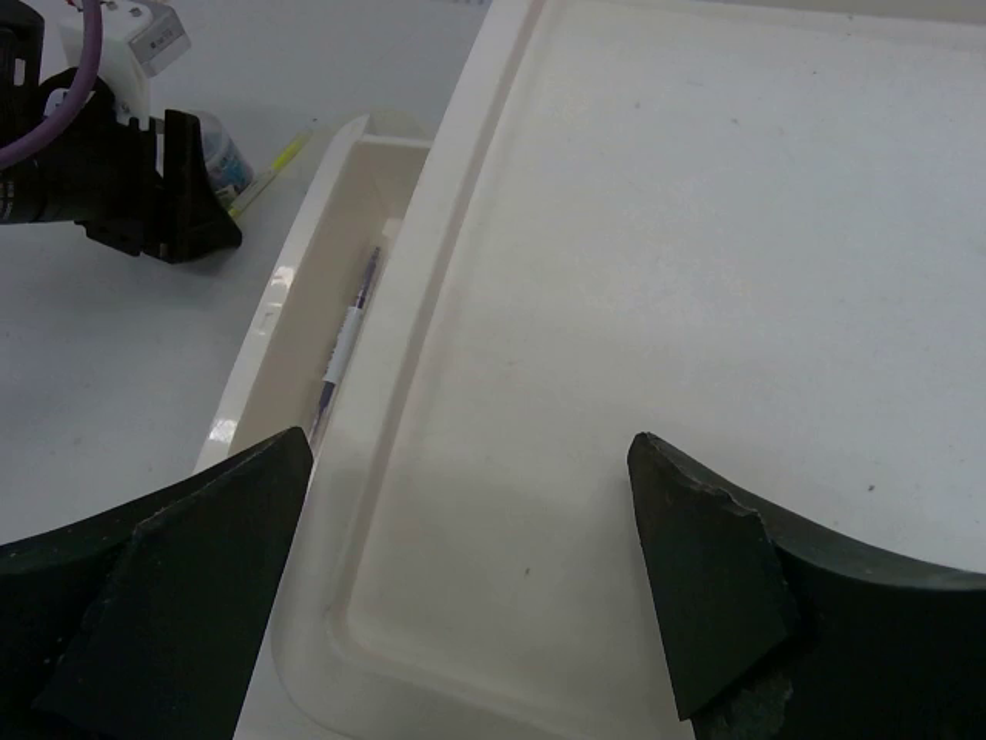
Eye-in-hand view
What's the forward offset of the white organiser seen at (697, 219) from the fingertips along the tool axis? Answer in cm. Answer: I'd say 7.0 centimetres.
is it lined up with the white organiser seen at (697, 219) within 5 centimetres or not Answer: No
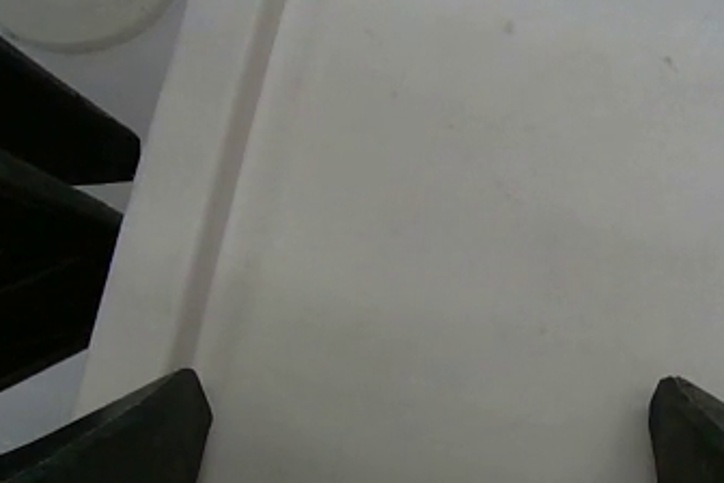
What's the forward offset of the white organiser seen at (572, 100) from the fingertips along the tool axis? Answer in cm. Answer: I'd say 5.0 centimetres.
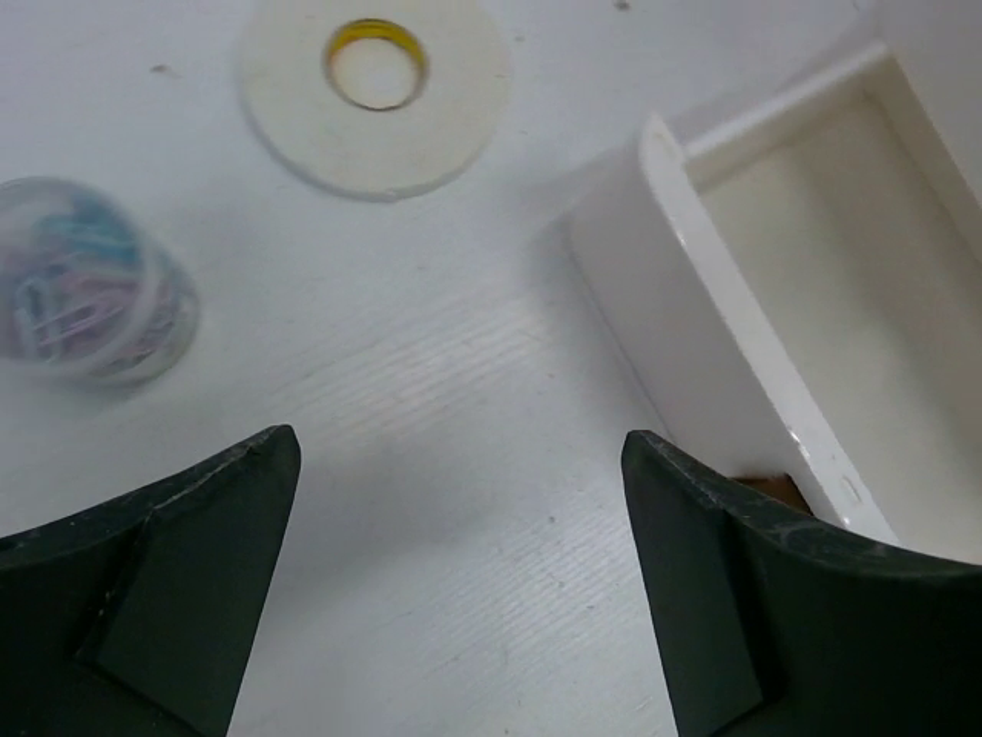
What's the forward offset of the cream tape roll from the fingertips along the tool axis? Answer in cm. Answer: I'd say 14.9 centimetres.
